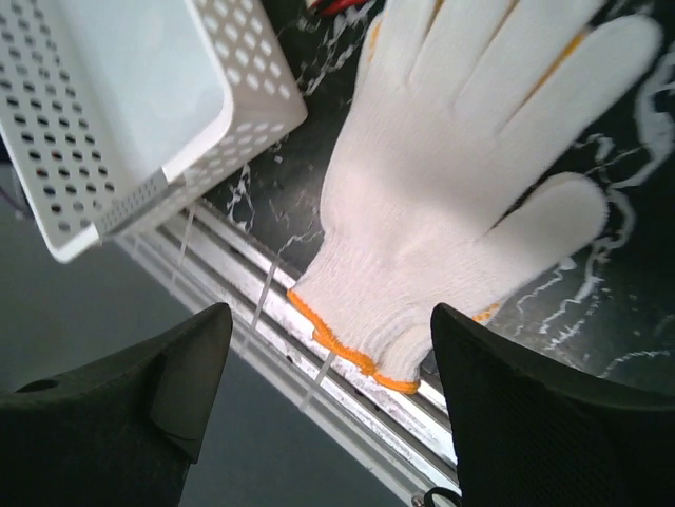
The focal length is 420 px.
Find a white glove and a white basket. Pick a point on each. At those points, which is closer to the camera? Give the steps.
White glove: pixel (450, 132), depth ≈ 22.3 cm
White basket: pixel (120, 90), depth ≈ 35.3 cm
Depths: 22.3 < 35.3
Answer: white glove
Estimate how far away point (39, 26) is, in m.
0.349
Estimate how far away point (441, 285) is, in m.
0.235
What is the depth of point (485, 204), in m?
0.222
